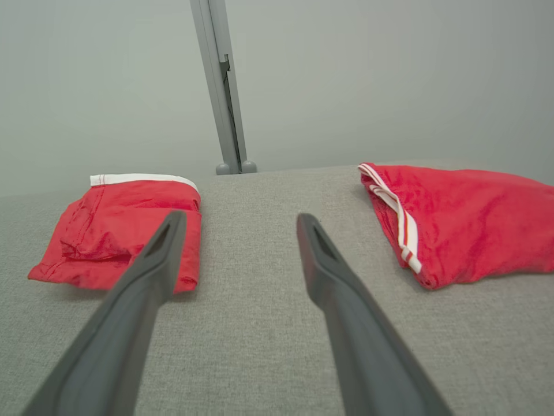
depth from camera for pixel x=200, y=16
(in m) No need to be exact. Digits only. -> 0.54
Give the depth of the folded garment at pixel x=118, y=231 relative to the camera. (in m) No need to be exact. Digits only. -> 0.25
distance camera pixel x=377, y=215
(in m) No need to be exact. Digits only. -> 0.33
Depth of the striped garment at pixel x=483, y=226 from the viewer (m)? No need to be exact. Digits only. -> 0.27
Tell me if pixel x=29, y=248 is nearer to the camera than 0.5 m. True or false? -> True.
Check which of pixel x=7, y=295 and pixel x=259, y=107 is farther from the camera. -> pixel x=259, y=107
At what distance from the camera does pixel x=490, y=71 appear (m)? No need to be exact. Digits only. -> 0.61
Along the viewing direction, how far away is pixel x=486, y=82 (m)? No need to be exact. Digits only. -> 0.62
